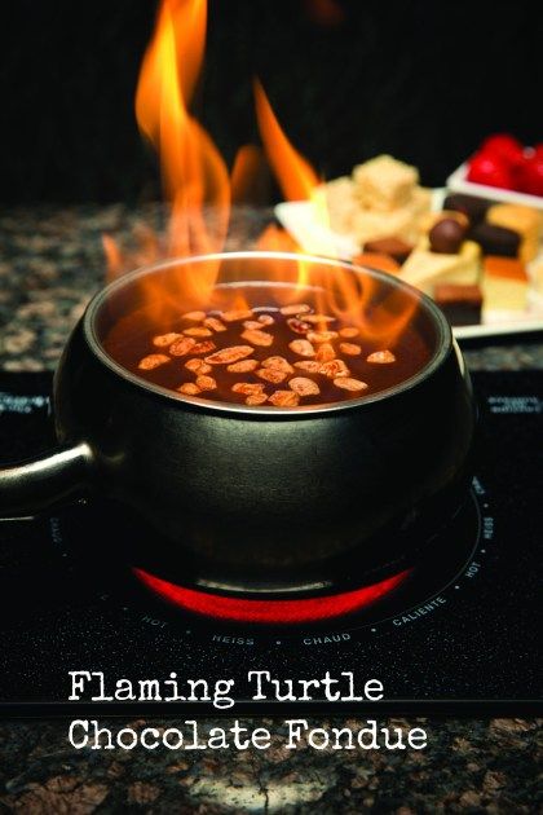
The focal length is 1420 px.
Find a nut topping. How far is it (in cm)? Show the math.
Location: (230, 355)
Opposite edges: (206, 361), (254, 349)
Size in pixels = √((254 - 206)² + (361 - 349)²) = 49 px
True size ≈ 2.4 cm
Depth = focal length · true size / size in pixels = 1420 · 2.4 / 49 = 69.6 cm
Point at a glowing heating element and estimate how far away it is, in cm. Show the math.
Location: (270, 607)
Opposite edges: (136, 576), (402, 581)
Size in pixels = √((402 - 136)² + (581 - 576)²) = 266 px
True size ≈ 12.6 cm
Depth = focal length · true size / size in pixels = 1420 · 12.6 / 266 = 67.3 cm
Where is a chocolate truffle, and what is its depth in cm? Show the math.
Location: (497, 239)
Opposite edges: (472, 232), (519, 247)
Size in pixels = √((519 - 472)² + (247 - 232)²) = 49 px
True size ≈ 3.8 cm
Depth = focal length · true size / size in pixels = 1420 · 3.8 / 49 = 110.1 cm
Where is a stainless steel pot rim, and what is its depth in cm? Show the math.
Location: (261, 409)
Opposite edges: (83, 329), (450, 349)
Size in pixels = √((450 - 83)² + (349 - 329)²) = 368 px
True size ≈ 17.4 cm
Depth = focal length · true size / size in pixels = 1420 · 17.4 / 368 = 67.1 cm
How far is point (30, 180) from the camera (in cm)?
124.8
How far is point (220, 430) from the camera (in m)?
0.623
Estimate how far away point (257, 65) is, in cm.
120.4
